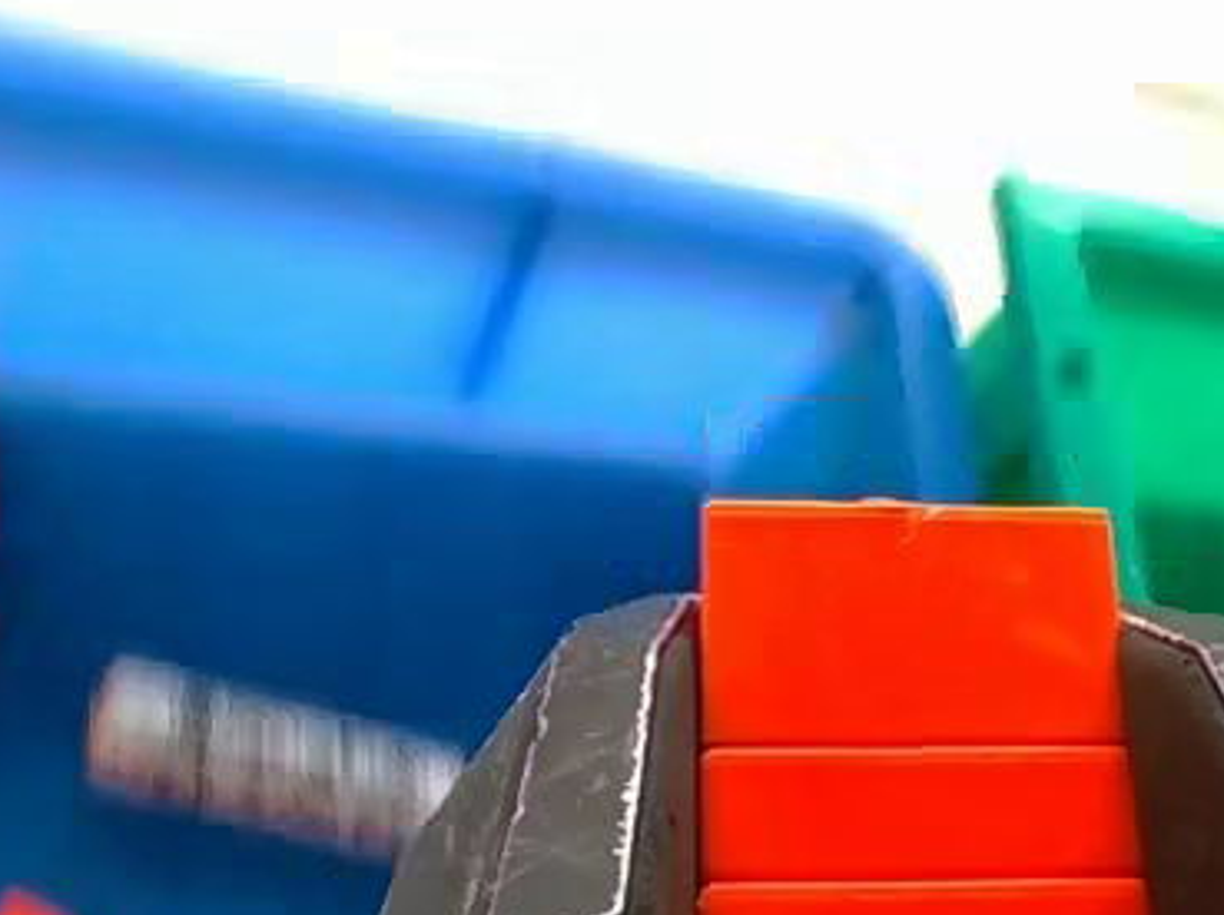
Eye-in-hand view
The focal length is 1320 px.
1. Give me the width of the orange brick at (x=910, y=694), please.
About 1.7cm.
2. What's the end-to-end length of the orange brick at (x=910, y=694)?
About 2.9cm.
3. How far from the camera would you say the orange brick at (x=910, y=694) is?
About 9.1cm.
